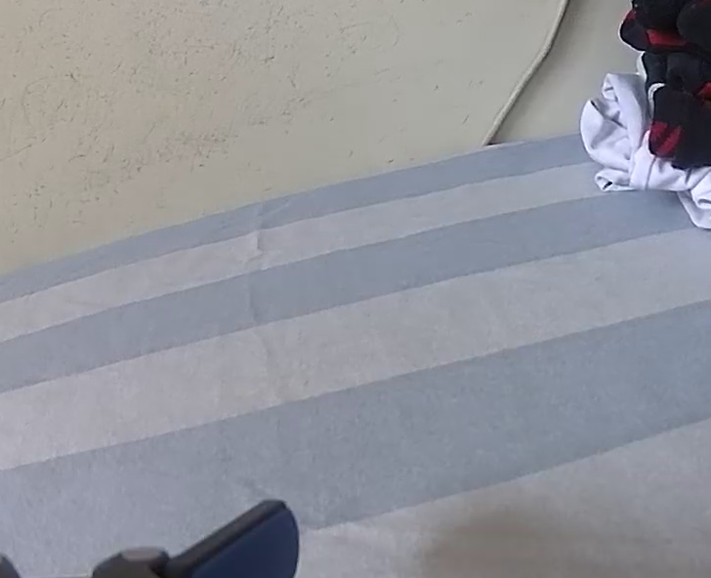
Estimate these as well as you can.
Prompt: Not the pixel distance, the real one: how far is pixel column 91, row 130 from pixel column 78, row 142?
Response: The estimated distance from pixel column 78, row 142 to pixel column 91, row 130 is 12 mm.

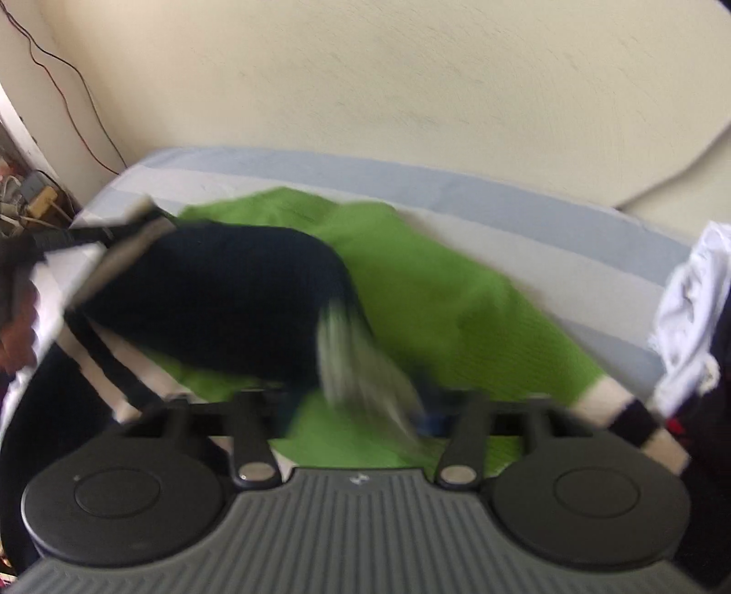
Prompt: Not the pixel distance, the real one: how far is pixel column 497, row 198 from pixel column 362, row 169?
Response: The estimated distance from pixel column 362, row 169 to pixel column 497, row 198 is 113 mm.

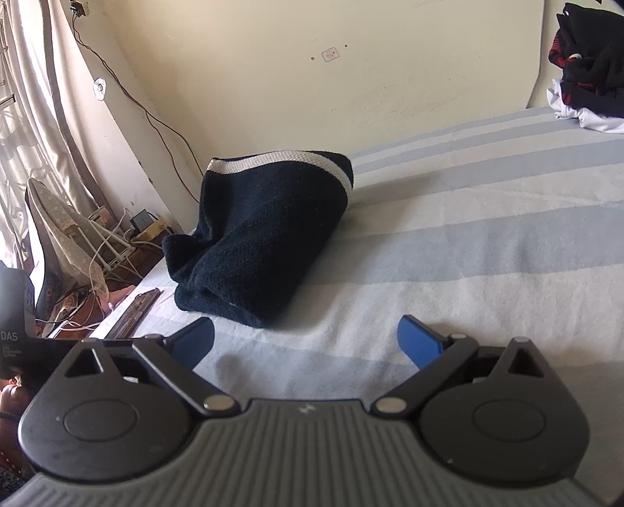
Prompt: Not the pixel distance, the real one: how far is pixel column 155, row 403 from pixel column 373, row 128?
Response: The estimated distance from pixel column 373, row 128 to pixel column 155, row 403 is 541 mm.

